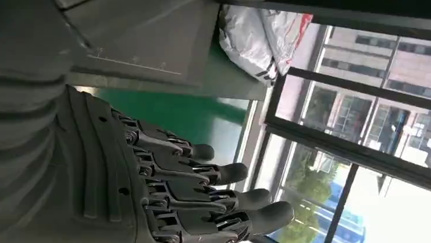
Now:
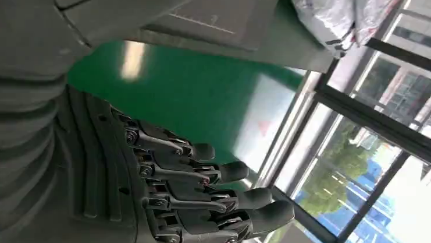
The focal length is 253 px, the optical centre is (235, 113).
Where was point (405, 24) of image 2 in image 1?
[331, 56]
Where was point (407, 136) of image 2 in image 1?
[357, 152]
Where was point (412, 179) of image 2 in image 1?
[371, 193]
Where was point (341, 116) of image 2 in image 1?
[294, 144]
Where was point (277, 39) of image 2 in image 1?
[216, 77]
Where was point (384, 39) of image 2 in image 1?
[315, 70]
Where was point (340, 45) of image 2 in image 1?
[267, 75]
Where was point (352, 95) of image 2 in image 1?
[301, 123]
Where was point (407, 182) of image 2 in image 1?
[368, 194]
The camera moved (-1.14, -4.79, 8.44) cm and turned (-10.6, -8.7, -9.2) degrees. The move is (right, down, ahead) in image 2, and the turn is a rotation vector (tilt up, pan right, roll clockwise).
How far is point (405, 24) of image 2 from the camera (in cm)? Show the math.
In image 1: (331, 56)
Lens distortion: small
Corrected for the turn = (331, 56) rotated by (10.6, 8.7, 9.2) degrees = (399, 20)
Shift in x = 399 - 405 = -6 px, too small to triangulate
Depth by eye: about 220.8 cm
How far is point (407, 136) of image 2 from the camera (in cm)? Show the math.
In image 1: (357, 152)
Lens distortion: small
Corrected for the turn = (357, 152) rotated by (10.6, 8.7, 9.2) degrees = (401, 130)
Shift in x = 401 - 407 = -6 px, too small to triangulate
Depth by eye: about 216.1 cm
